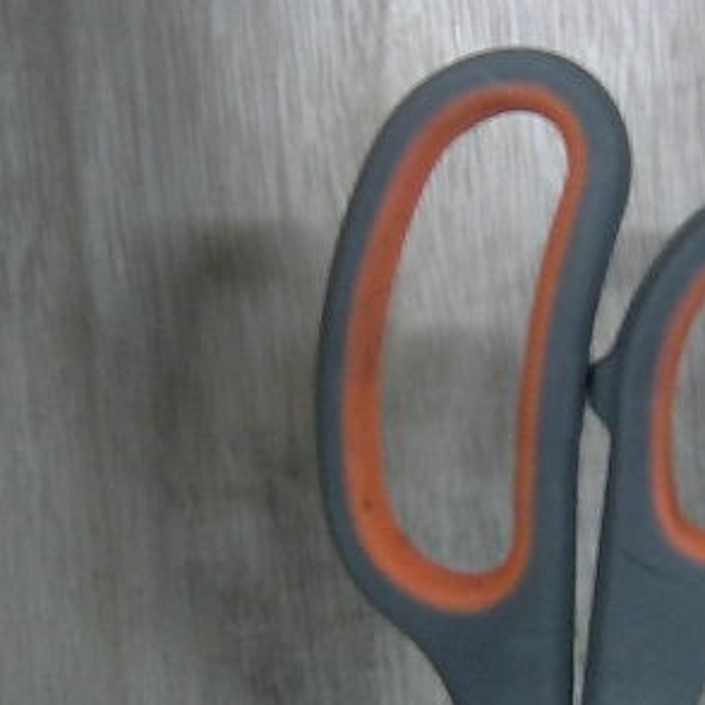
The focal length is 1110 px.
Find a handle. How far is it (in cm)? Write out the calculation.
Position in the image: (497, 629)
Edges: (319, 443), (575, 469)
Apparent size = sqrt((575 - 319)**2 + (469 - 443)**2) = 257 px
Physical size ~ 3.4 cm
Depth = focal length * physical size / apparent size = 1110 * 3.4 / 257 = 14.7 cm
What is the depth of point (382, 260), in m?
0.14
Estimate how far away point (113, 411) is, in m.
0.18
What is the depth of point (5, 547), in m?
0.18
